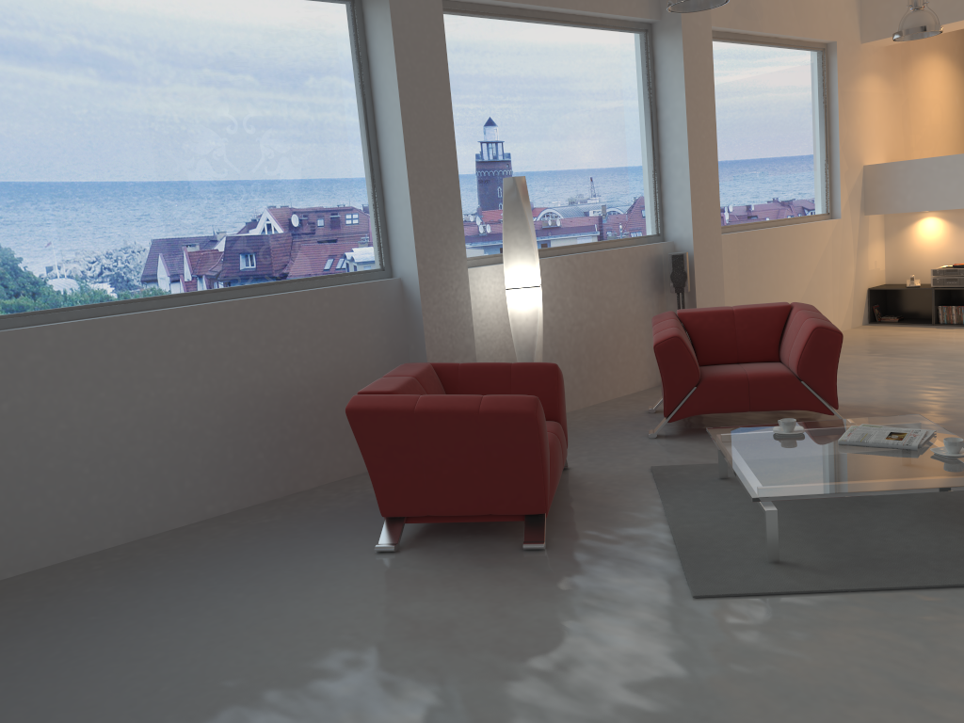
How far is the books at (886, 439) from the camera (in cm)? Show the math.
Edges: (843, 433), (929, 439)
Actual size ≈ 40.9 cm
Size in the image = √((929 − 843)² + (439 − 433)²) = 86 px
Focal length ≈ 830 px
Depth = focal length × actual size ÷ size in the image = 830 × 40.9 ÷ 86 = 394.7 cm
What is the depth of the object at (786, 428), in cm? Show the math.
Edges: (773, 428), (804, 430)
Actual size ≈ 15.8 cm
Size in the image = √((804 − 773)² + (430 − 428)²) = 31 px
Depth = focal length × actual size ÷ size in the image = 830 × 15.8 ÷ 31 = 423.0 cm
